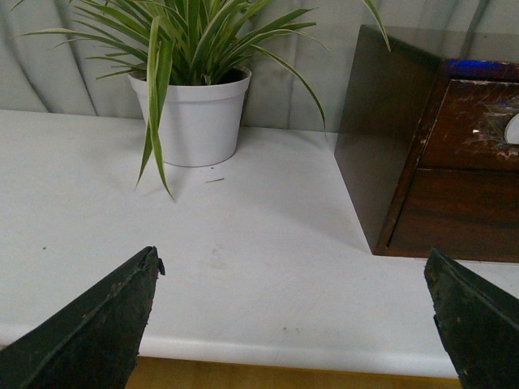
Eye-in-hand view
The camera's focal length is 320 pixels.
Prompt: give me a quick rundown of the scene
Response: A white surface holds a potted plant with long green leaves toward the back left and a dark brown wooden piece with a pale knob on the right. Pale grey-green fabric hangs behind them. Two black gripper fingers come in from the lower corners, with nothing between them but the surface.

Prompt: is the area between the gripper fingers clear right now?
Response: Yes, there's only bare white surface between the fingers.

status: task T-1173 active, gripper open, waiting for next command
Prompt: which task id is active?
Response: T-1173

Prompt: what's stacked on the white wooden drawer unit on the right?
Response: The wooden unit on the right is dark brown, not white.

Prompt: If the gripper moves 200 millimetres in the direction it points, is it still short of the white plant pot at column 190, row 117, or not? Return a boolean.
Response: True

